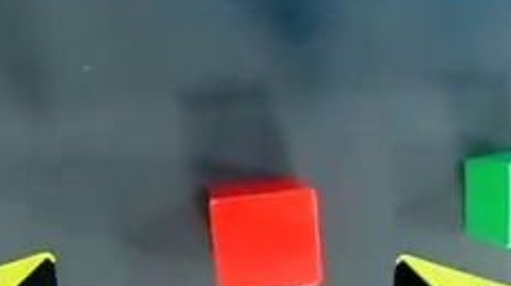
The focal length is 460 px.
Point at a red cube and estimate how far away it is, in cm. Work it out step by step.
Pixel: (263, 225)
Opposite edges: (211, 243), (319, 231)
Size in pixels = sqrt((319 - 211)**2 + (243 - 231)**2) = 109 px
True size ~ 3.0 cm
Distance from the camera = focal length * true size / size in pixels = 460 * 3.0 / 109 = 12.7 cm
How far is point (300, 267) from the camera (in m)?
0.12
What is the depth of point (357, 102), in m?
0.15
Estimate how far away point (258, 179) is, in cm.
15.1
